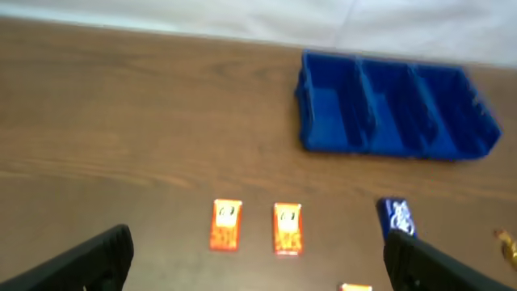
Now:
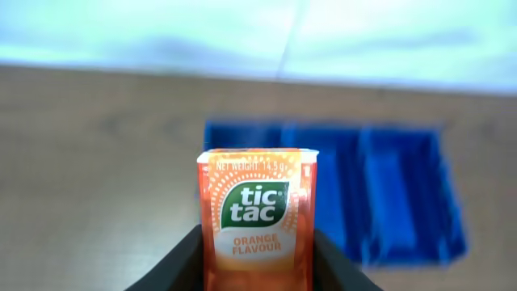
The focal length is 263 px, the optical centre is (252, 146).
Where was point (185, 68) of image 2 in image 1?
[268, 38]
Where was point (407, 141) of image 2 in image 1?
[440, 79]
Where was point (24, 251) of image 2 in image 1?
[165, 139]
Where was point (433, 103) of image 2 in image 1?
hidden
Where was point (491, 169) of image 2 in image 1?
[506, 114]
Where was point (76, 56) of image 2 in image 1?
[191, 26]
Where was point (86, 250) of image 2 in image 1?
[209, 142]
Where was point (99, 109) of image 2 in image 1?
[208, 59]
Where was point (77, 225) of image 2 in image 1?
[200, 127]
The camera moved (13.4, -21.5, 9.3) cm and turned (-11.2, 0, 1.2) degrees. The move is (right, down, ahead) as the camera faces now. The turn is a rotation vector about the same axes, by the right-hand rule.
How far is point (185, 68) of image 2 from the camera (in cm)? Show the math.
In image 1: (268, 38)
Lens distortion: small
Corrected for the turn = (268, 38) rotated by (11.2, 0, -1.2) degrees = (267, -29)
Parallax in y = -29 − 68 = -97 px
Pixels from centre = -29 − 146 = -175 px
Depth = (focal length × move down − pixels from centre × move ahead) / parallax = (263 × (-21.5) − (-175) × 9.3) / (-97) = (-5654.5 − (-1627.5)) / (-97) = -4027 / (-97) = 41.5 cm
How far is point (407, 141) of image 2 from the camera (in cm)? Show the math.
In image 1: (440, 79)
Lens distortion: small
Corrected for the turn = (440, 79) rotated by (11.2, 0, -1.2) degrees = (452, 16)
Parallax in y = 16 − 141 = -125 px
Pixels from centre = 16 − 146 = -130 px
Depth = (focal length × move down − pixels from centre × move ahead) / parallax = (263 × (-21.5) − (-130) × 9.3) / (-125) = (-5654.5 − (-1209)) / (-125) = -4445.5 / (-125) = 35.6 cm
